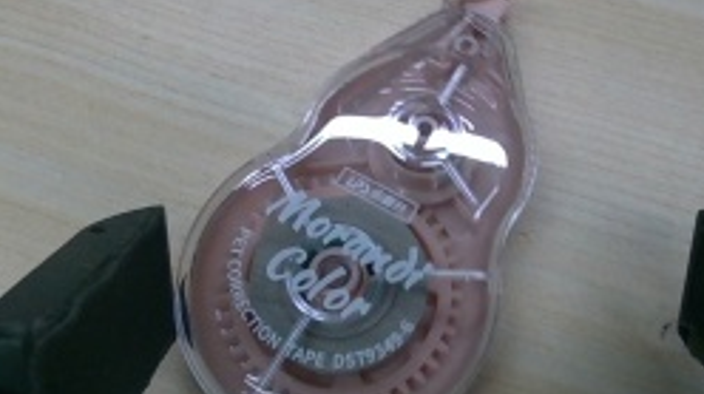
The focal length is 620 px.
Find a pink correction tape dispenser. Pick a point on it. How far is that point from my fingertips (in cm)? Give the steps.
Where the fingertips would meet: pixel (419, 231), depth ≈ 11.2 cm
Pink correction tape dispenser: pixel (367, 282), depth ≈ 8.5 cm
Forward = object depth - fingertip depth = 8.5 - 11.2 = -2.7 cm
Right of the fingertips ≈ -0.9 cm
Down from the fingertips ≈ 0.5 cm
Distance = sqrt(forward^2 + right^2 + down^2) = sqrt((-2.7)^2 + (-0.9)^2 + 0.5^2) = 2.9 cm
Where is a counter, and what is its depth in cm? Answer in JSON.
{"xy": [55, 26], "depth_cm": 13.3}
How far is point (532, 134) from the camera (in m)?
0.12
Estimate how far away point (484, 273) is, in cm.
8.8
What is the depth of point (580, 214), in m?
0.12
